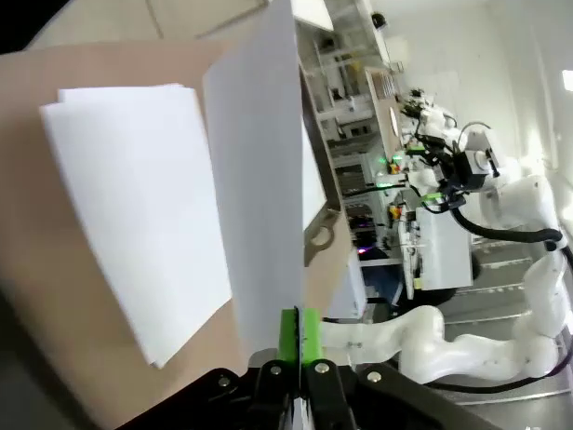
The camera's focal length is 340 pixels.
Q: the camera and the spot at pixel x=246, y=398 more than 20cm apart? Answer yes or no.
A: no
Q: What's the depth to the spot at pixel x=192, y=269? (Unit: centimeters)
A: About 39.9cm.
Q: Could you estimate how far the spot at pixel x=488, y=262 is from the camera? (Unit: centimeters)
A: Its depth is about 496.8cm.
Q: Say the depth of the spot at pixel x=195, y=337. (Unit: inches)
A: Its depth is about 15.2in.
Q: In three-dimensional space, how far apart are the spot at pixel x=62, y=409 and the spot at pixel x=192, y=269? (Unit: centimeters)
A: Somewhere around 22.9cm.
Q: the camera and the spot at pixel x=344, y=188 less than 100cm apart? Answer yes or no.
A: no
